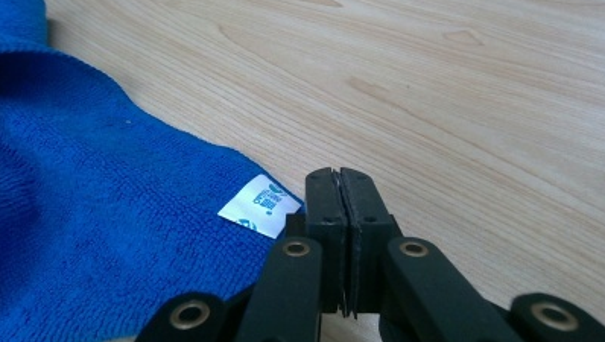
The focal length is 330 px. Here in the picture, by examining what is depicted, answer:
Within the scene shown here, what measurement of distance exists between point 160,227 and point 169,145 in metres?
0.052

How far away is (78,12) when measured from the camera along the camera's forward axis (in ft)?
0.737

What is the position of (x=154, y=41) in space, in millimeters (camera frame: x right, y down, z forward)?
(-90, -78, 201)

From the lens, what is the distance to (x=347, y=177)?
93mm

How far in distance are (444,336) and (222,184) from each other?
3.64 inches

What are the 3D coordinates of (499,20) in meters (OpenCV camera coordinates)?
(0.111, -0.085, 0.183)

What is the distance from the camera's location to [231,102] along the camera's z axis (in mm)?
170

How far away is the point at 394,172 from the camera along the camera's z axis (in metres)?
0.141

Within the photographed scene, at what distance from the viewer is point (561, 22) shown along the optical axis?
0.583 ft

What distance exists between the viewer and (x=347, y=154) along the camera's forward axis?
14.8 centimetres

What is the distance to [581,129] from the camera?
14.3cm

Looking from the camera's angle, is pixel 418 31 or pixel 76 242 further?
pixel 418 31

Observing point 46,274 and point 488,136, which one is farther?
point 488,136

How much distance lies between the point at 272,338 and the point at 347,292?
0.036 metres

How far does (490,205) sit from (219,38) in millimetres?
168

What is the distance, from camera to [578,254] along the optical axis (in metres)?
0.117

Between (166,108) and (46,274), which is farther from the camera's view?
(166,108)

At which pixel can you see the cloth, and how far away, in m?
[101, 213], 0.112 m
